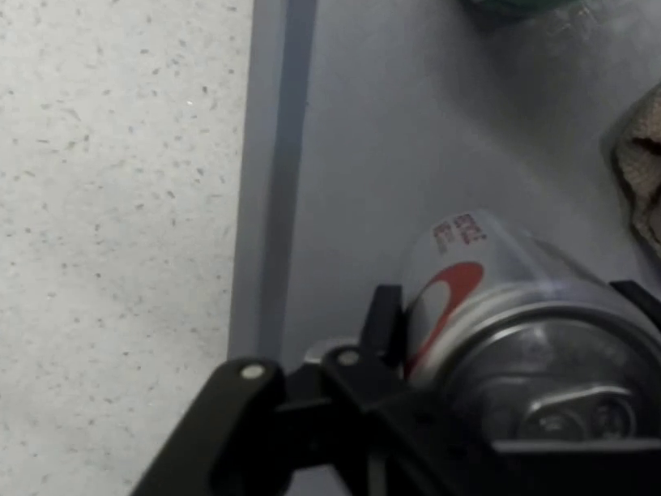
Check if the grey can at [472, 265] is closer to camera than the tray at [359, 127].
yes

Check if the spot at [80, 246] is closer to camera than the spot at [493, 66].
no

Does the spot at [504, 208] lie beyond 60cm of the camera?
no

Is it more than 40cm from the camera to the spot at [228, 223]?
no

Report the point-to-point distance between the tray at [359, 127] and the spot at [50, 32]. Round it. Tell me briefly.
About 12cm, straight-line.

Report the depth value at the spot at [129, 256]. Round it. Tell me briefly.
Depth: 26cm.

